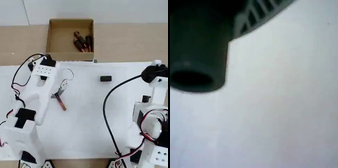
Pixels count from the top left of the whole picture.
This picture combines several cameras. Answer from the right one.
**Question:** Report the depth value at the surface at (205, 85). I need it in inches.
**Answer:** 2.3 inches

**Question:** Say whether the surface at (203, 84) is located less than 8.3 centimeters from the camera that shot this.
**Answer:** yes

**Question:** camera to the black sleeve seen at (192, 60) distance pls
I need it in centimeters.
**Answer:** 4.8 centimeters

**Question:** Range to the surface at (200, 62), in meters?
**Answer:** 0.048 meters

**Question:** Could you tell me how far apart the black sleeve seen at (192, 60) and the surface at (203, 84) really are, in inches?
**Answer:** 0.5 inches

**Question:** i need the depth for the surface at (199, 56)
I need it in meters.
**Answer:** 0.049 meters

